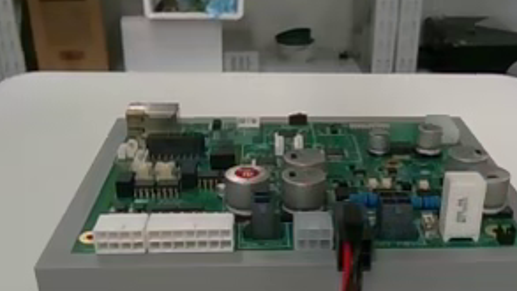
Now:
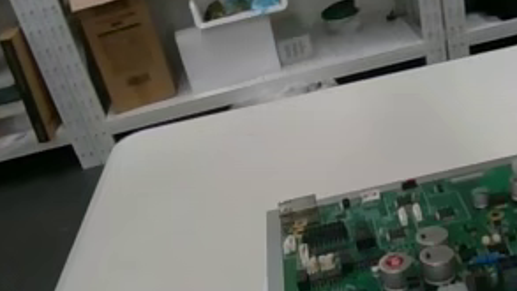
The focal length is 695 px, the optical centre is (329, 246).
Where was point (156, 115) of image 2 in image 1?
hidden
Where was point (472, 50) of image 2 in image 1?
hidden
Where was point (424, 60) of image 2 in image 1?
hidden
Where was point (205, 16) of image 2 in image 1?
[156, 7]
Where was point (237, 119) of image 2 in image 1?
[149, 83]
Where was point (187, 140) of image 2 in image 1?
[87, 91]
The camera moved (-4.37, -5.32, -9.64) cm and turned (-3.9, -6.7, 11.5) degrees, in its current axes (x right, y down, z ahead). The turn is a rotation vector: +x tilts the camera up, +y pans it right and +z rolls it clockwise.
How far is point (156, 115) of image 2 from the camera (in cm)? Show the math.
Same point in image 1: hidden, so can't triangulate
Depth ≈ 257.9 cm
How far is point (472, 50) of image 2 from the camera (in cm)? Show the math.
Same point in image 1: hidden, so can't triangulate
Depth ≈ 268.7 cm
